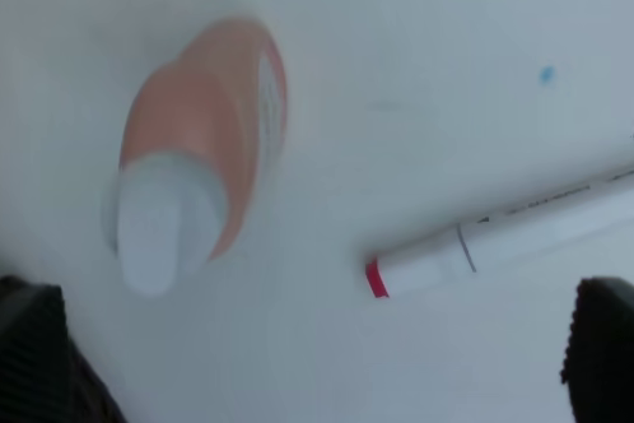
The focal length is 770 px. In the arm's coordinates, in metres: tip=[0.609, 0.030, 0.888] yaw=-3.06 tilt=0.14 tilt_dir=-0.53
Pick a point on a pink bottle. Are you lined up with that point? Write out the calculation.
Pink bottle: pixel (204, 130)
Spot straight below the gripper: (350, 71)
Gap right in the picture ≈ -0.030 m
Gap up in the picture ≈ 0.010 m (measured parallel to the ground, though from here the point appears below the landing spot)
Picture right, in the arm's axes = (cos(yaw), sin(yaw)) = (cos(-3.06), sin(-3.06)) = (-0.997, -0.082)
Picture up, in the arm's axes = (-sin(yaw), cos(yaw)) = (0.082, -0.997)
Move = gap right × picture right + gap up × picture up = -0.030 × (-0.997, -0.082) + 0.010 × (0.082, -0.997) = (0.031, -0.008) m
Target = tip + move = (0.609, 0.030) + (0.031, -0.008) = (0.640, 0.022) m
Distance to move = √(0.031² + (-0.008)²) = 0.032 m
Lined up (within 0.02 m)? 0.032 ≥ 0.02, so no
